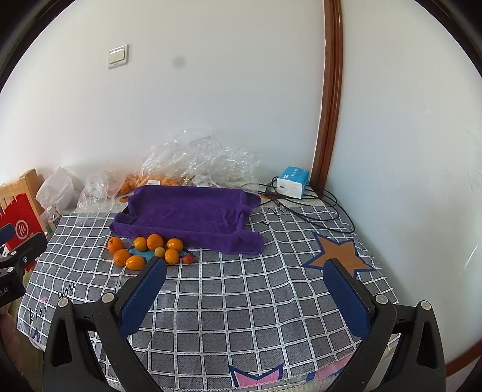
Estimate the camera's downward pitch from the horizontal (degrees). 31
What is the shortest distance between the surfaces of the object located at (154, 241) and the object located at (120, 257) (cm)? 4.4
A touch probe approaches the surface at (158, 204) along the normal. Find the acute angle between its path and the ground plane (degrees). 87
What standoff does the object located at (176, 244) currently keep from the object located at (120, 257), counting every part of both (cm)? 8.8
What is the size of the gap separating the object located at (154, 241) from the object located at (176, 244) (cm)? 1.3
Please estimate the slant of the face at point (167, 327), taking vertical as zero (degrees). 90
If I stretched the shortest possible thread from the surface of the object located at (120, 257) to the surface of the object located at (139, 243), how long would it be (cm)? 2.7
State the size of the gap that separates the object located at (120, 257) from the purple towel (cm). 5.7
